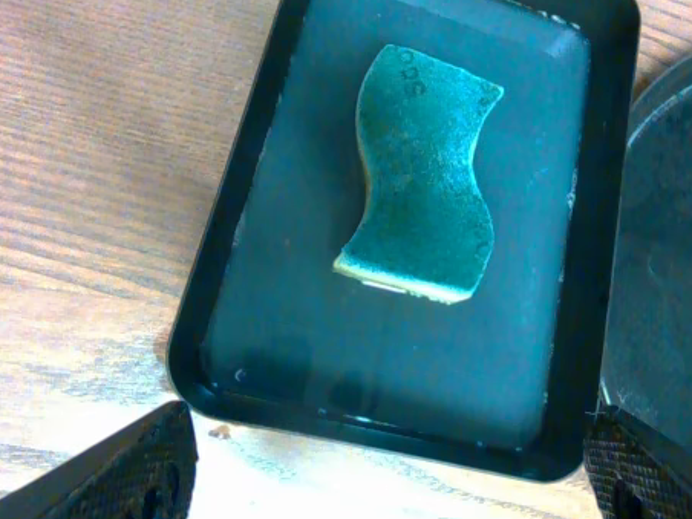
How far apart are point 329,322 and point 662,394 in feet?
0.618

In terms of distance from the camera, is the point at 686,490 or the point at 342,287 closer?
the point at 686,490

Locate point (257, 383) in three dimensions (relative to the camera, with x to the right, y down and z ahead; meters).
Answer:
(-0.040, 0.057, 0.233)

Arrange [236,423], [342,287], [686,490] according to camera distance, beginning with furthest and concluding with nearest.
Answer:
[342,287]
[236,423]
[686,490]

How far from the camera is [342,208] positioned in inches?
9.98

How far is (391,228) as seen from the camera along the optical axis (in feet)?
0.748

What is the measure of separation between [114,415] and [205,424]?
0.039 meters

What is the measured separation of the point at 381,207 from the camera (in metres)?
0.232

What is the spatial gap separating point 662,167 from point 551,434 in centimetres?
17.6

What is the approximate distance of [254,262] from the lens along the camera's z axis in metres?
0.243

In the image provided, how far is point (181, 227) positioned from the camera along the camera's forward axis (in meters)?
0.245

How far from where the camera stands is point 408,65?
0.789 ft

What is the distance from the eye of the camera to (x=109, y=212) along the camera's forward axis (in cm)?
24.2

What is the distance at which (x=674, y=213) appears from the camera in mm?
281

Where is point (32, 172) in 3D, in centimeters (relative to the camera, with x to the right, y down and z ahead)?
(-14.3, -4.0, 24.1)

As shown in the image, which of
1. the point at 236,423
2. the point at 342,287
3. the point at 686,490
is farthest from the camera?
the point at 342,287

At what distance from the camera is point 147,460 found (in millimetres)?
82

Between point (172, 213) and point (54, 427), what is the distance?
105 millimetres

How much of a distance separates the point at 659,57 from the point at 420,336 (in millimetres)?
245

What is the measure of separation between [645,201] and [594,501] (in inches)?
6.74

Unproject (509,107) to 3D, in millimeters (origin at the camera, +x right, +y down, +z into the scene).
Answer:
(94, -87, 277)

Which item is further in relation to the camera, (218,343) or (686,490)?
(218,343)
